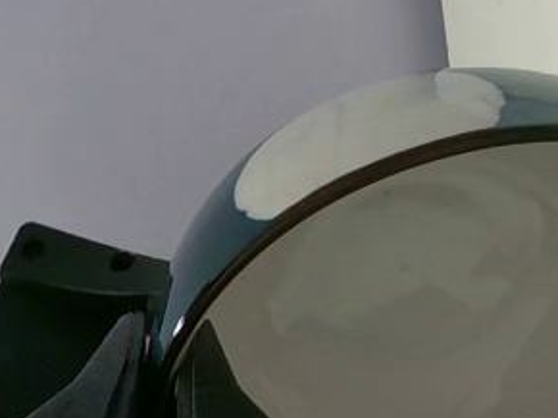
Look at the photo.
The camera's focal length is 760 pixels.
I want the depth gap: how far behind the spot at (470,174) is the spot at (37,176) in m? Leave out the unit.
0.649
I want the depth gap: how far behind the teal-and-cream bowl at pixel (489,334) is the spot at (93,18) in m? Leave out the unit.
0.601
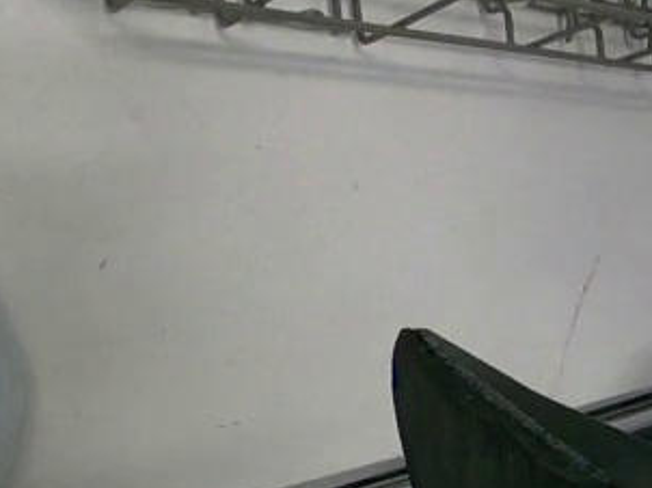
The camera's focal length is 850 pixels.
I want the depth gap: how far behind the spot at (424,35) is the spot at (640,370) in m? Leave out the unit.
0.114
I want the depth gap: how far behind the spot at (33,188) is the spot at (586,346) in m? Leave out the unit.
0.208
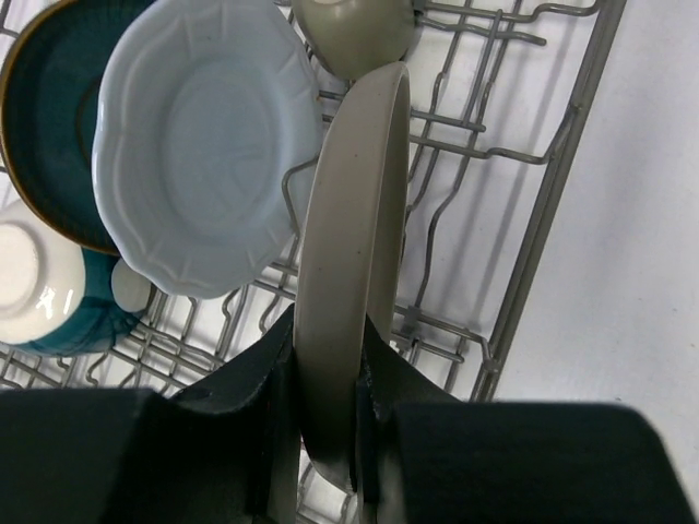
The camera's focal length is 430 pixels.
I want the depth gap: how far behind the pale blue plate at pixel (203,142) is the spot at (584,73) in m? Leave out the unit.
0.041
